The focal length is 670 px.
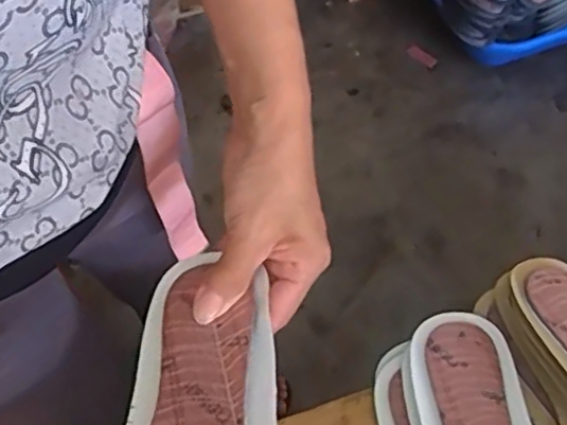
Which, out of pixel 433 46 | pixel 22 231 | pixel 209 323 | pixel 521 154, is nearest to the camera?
pixel 22 231

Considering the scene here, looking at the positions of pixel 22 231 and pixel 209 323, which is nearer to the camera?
pixel 22 231

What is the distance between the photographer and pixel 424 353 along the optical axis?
19.08 inches

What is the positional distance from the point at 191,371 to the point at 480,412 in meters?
0.218

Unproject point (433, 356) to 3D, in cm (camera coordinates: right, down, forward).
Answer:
(11.2, 10.6, 48.1)

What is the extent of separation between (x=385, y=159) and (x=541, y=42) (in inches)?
15.72

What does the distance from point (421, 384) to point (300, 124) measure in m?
0.224

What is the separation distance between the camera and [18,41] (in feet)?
0.699

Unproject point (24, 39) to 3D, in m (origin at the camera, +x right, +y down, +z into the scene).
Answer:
(-0.080, -0.053, 0.215)

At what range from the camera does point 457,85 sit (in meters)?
1.559

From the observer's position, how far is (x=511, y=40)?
1364 mm

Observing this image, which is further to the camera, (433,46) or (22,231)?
(433,46)

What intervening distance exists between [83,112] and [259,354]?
6.13 inches

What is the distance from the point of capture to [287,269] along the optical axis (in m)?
0.382

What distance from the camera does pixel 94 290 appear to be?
803 mm

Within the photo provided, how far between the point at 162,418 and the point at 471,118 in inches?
50.59

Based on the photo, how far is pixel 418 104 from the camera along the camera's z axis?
1.534 m

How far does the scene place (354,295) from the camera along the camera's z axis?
4.347 feet

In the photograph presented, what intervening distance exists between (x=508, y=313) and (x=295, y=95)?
0.846 ft

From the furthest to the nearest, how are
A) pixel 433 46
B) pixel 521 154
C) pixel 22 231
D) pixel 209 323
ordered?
1. pixel 433 46
2. pixel 521 154
3. pixel 209 323
4. pixel 22 231

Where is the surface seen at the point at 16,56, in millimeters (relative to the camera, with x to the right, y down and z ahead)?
(-84, -49, 219)

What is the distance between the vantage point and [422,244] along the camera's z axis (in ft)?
4.479
